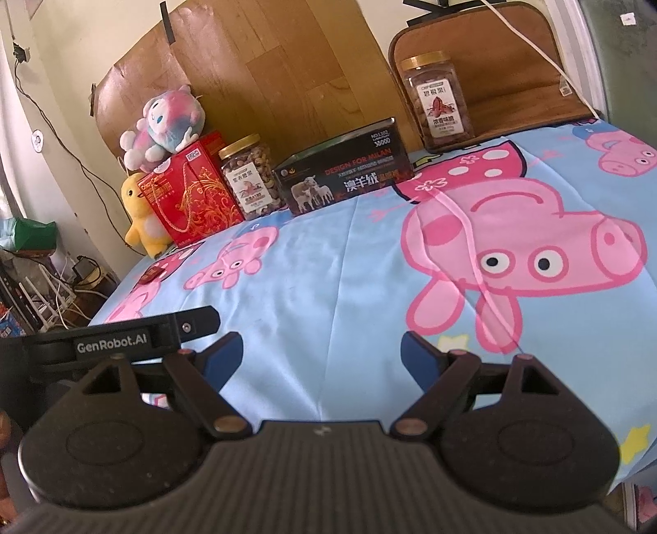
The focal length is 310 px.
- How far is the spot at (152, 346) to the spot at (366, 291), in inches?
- 6.7 in
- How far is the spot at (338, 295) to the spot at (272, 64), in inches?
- 20.1 in
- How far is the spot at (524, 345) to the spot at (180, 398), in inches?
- 6.9 in
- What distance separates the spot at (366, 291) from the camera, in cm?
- 24.6 cm
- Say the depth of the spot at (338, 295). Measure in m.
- 0.258 m
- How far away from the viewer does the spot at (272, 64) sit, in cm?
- 51.2 cm
